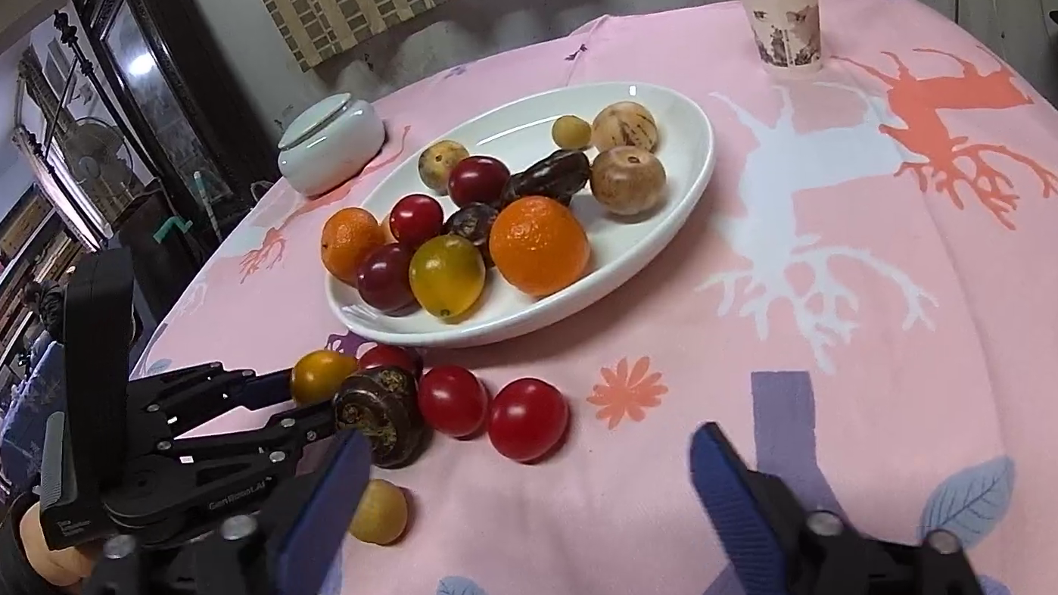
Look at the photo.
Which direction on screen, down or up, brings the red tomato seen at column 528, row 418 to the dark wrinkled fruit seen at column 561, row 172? up
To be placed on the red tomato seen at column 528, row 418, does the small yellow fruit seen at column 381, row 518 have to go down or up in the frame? up
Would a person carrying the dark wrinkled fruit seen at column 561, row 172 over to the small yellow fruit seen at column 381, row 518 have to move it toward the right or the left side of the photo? left
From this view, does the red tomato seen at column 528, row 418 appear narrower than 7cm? yes
